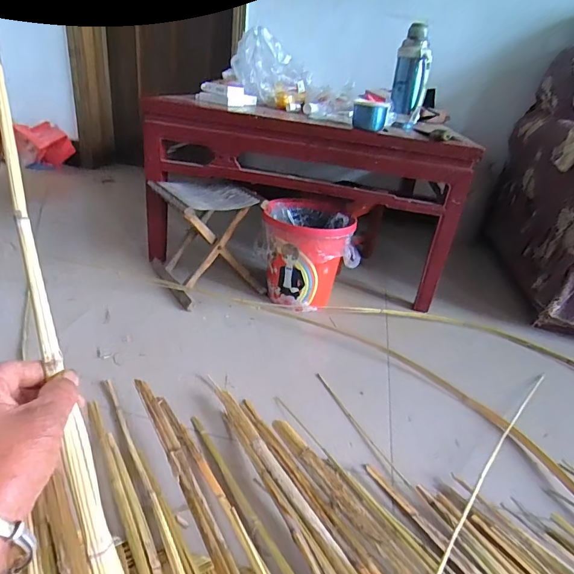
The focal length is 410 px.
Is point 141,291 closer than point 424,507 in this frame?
No

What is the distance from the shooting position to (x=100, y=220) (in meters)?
1.847

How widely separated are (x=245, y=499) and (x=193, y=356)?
1.263ft

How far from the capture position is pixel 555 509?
2.427 ft

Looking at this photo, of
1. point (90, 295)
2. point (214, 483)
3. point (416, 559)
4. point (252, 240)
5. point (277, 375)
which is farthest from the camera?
point (252, 240)

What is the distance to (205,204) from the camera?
1.165 metres

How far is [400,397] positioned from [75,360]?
0.743 meters

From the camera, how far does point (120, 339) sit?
1.004 metres

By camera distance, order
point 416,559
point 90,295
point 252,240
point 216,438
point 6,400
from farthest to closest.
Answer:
1. point 252,240
2. point 90,295
3. point 216,438
4. point 416,559
5. point 6,400

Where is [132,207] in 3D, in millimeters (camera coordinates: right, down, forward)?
(-752, -390, 2009)

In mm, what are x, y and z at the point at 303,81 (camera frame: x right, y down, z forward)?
(67, -829, 1656)

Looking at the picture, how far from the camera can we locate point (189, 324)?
1.084 meters

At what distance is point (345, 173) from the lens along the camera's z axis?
6.175 feet

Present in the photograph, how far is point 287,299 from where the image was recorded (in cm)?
123.2

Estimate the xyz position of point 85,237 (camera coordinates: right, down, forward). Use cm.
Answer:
(-80.3, -19.6, 164.3)

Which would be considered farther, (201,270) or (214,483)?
(201,270)

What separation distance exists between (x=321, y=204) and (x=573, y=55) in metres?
1.208

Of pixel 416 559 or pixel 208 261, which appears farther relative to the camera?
pixel 208 261

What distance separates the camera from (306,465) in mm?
717

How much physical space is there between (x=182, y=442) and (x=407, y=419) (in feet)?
1.525

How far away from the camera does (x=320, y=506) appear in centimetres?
66.5

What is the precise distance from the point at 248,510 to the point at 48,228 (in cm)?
157.9

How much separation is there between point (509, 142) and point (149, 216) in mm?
1689
